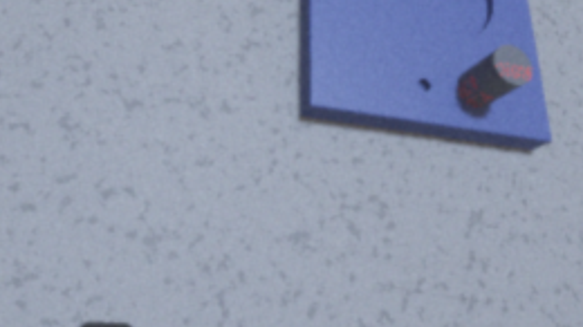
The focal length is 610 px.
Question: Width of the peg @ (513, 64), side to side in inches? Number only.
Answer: 0.6

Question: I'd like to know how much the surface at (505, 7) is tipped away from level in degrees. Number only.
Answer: 1

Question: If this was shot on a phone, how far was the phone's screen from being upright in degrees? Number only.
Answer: 63

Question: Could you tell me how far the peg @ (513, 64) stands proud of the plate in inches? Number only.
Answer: 0.9

